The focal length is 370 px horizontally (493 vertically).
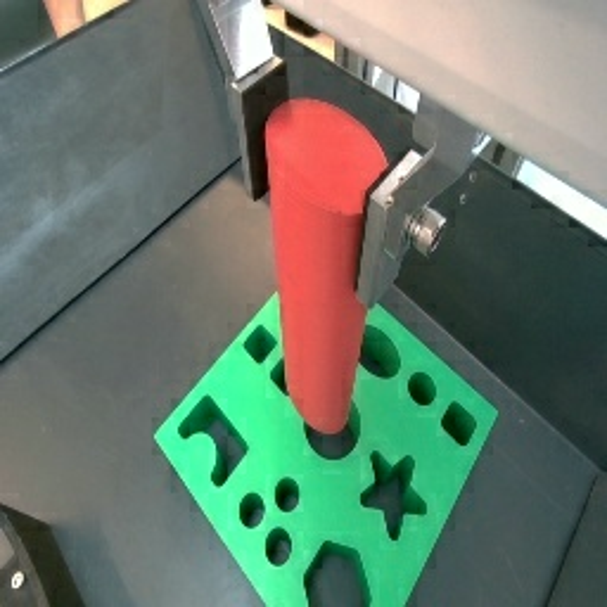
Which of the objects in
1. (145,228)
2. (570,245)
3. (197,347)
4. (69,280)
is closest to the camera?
(570,245)

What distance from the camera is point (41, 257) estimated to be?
45.0 cm

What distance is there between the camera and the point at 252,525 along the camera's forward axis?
0.340m

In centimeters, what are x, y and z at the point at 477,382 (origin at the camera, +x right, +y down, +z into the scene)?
(20.0, 6.6, 40.6)

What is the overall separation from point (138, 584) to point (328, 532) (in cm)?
18.1

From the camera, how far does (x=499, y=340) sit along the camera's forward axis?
39.3 centimetres

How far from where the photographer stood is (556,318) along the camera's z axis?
34.7cm

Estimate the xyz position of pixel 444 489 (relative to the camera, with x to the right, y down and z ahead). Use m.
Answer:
(0.126, 0.119, 0.313)

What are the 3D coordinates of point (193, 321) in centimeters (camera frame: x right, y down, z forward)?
(-12.6, 1.6, 45.2)

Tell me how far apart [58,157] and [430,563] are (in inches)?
21.26

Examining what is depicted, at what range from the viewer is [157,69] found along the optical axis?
515 millimetres

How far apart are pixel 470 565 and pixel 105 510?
348 millimetres

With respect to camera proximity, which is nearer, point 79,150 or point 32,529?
point 32,529

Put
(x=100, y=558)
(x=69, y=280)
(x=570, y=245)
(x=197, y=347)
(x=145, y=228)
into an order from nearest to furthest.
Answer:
(x=570, y=245) < (x=100, y=558) < (x=197, y=347) < (x=69, y=280) < (x=145, y=228)

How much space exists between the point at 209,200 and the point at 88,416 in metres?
0.266

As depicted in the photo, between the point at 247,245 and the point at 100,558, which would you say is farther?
the point at 247,245

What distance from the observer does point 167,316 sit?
0.456 m

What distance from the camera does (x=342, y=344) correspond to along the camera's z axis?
0.172 metres

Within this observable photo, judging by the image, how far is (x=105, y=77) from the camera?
1.590 ft

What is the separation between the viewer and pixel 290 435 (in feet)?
1.109

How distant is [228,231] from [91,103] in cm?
21.4

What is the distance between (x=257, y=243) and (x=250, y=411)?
8.09 inches

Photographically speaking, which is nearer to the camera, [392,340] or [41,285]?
[392,340]
